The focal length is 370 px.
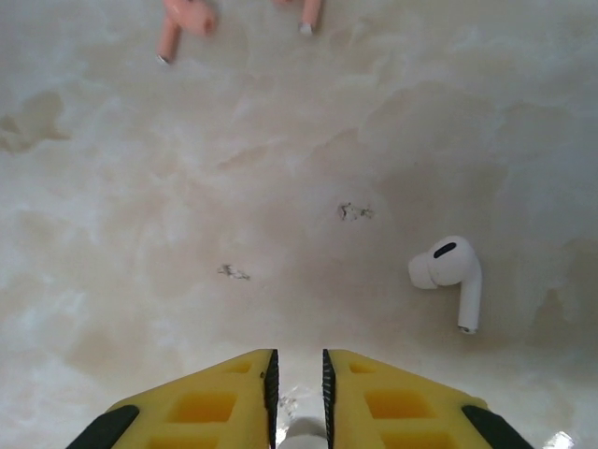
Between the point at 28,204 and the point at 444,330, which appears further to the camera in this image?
the point at 28,204

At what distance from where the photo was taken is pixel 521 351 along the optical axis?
0.402 ft

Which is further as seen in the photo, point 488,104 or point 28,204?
point 28,204

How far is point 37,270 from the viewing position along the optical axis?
0.174 metres

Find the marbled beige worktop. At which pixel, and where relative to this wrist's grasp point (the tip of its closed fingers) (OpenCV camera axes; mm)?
[141, 235], offset (-70, -32, 68)

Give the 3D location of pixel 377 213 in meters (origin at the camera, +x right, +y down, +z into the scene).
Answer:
(0.029, -0.005, 0.136)

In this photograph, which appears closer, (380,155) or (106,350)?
(380,155)

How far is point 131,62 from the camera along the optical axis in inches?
6.56

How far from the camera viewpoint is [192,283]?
0.504ft

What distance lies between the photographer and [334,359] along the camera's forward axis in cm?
8.2

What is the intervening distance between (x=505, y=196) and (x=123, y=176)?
156 mm

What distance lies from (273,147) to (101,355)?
12.0cm

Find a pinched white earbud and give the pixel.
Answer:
[304,443]

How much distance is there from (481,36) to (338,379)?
0.128 metres

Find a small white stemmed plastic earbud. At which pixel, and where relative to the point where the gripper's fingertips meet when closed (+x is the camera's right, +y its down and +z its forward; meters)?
(448, 271), offset (0.048, -0.021, 0.025)

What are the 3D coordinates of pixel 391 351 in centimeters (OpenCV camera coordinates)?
(3.3, 4.4, 13.3)

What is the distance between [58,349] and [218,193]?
0.351ft

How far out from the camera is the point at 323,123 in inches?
5.63

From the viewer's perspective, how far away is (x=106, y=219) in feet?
0.544

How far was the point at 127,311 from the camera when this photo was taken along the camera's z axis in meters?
0.161
